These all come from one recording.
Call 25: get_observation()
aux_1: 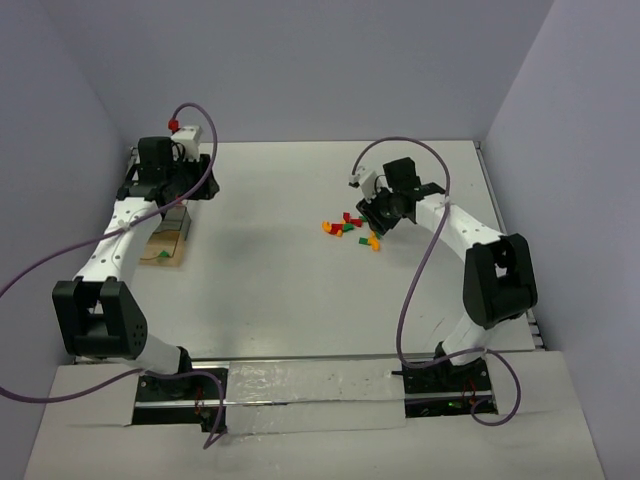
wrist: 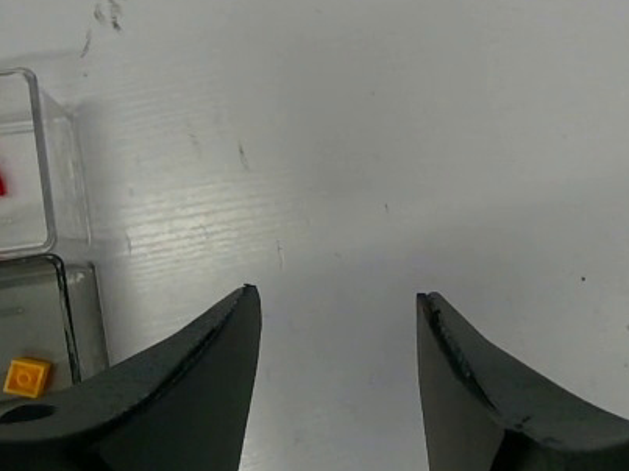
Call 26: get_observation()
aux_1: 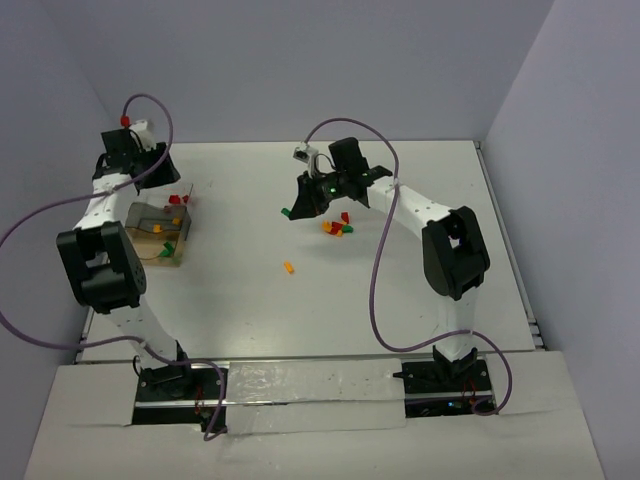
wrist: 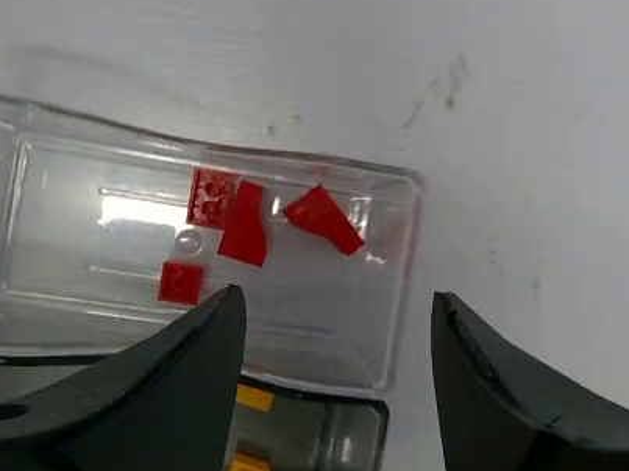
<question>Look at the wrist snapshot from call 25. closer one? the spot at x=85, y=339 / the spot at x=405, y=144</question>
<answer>Going with the spot at x=85, y=339.</answer>
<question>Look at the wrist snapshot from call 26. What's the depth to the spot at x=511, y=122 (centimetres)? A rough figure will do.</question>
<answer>Somewhere near 28 centimeters.</answer>
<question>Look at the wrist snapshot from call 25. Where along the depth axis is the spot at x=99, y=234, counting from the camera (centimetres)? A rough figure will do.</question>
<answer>Its depth is about 33 centimeters.</answer>
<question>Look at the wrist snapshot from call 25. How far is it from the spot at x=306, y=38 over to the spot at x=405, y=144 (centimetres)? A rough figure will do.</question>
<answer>About 8 centimeters, straight-line.</answer>
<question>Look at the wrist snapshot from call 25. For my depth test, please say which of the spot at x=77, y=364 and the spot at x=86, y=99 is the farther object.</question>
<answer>The spot at x=86, y=99 is further away.</answer>
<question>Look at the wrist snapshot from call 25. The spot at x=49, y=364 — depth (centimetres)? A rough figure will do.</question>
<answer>32 centimeters or so.</answer>
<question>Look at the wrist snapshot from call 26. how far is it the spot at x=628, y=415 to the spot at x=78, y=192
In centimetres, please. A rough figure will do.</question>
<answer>It's about 23 centimeters.</answer>
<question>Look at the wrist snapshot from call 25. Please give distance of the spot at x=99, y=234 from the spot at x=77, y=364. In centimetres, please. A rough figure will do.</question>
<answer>I'd say 8 centimeters.</answer>
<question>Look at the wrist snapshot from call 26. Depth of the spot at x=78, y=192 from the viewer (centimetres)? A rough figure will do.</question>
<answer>About 26 centimeters from the camera.</answer>
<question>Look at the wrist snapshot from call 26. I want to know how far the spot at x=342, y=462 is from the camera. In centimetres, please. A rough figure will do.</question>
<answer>The spot at x=342, y=462 sits about 26 centimeters away.</answer>
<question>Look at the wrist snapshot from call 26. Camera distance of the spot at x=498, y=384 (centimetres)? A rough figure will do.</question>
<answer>That's 9 centimeters.</answer>
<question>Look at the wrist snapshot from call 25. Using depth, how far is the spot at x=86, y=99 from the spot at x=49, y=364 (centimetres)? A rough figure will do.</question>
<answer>About 14 centimeters, straight-line.</answer>
